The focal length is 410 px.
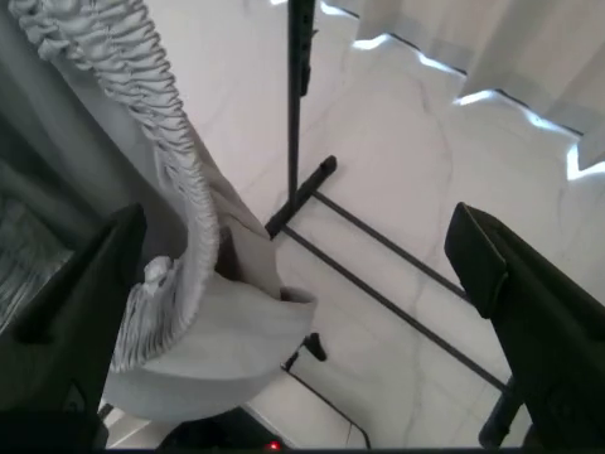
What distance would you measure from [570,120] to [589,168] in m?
0.162

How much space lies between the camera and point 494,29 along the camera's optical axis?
1.213m

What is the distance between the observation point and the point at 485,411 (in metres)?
1.023

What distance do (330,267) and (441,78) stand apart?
79.3 cm

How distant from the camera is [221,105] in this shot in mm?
1370

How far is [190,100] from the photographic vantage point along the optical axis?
4.487 ft

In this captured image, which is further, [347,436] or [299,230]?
[299,230]

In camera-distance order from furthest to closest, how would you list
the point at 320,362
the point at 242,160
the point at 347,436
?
the point at 242,160
the point at 320,362
the point at 347,436

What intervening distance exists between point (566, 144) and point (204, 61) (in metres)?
1.227

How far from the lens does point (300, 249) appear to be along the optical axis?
1.168 meters

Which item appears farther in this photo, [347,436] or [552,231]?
[552,231]

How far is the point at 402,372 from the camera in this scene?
3.441 feet

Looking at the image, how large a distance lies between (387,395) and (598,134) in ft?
3.192

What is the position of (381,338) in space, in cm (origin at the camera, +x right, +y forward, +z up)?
(19.9, 107.9, -28.7)

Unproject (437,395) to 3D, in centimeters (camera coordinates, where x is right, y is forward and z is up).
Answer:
(32.8, 103.2, -41.1)

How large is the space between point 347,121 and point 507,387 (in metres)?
0.874

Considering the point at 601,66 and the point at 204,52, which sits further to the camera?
the point at 204,52

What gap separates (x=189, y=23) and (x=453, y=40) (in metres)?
0.941

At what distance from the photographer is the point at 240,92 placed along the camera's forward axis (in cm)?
139.5

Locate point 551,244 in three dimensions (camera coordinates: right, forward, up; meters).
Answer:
(0.695, 1.213, -0.048)

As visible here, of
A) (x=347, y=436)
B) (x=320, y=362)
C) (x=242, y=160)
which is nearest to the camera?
(x=347, y=436)

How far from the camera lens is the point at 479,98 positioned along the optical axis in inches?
55.80

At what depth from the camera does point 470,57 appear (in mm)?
1395
